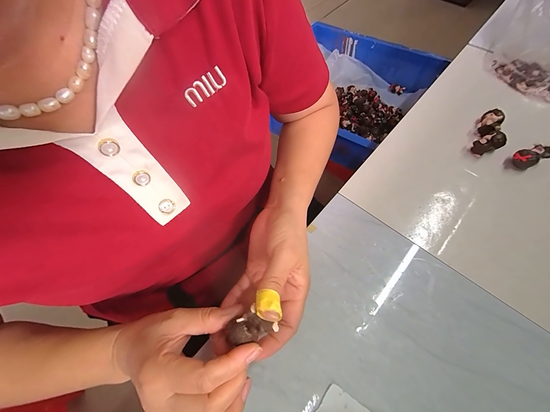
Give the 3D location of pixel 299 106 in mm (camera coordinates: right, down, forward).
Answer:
(28, -115, 279)

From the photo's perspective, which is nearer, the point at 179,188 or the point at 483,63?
the point at 179,188

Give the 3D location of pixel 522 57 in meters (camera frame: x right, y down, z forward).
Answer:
(0.403, -0.242, 0.392)

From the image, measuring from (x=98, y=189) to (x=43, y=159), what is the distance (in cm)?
3.4

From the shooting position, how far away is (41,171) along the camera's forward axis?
15.2cm

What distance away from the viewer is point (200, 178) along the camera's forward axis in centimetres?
20.6

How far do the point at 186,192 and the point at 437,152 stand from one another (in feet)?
1.914

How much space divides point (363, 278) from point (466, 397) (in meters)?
0.130

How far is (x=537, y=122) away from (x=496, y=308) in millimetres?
335

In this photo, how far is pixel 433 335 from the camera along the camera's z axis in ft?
0.793

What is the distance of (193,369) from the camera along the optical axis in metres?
0.168

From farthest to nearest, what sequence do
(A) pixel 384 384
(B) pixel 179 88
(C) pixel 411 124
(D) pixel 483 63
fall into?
(C) pixel 411 124 → (D) pixel 483 63 → (A) pixel 384 384 → (B) pixel 179 88

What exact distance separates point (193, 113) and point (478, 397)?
1.153ft

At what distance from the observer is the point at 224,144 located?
0.201 meters

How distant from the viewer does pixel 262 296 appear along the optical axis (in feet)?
0.605

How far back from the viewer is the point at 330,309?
259mm

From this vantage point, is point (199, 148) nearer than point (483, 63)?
Yes

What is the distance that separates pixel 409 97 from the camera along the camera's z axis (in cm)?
77.0

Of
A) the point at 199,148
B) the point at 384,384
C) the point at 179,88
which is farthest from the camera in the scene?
the point at 384,384

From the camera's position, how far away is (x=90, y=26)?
132 mm

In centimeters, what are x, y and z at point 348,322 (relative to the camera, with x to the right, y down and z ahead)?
(7.7, 12.2, 25.3)

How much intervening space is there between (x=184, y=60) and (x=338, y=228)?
0.232 m

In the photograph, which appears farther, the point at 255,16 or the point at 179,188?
the point at 179,188
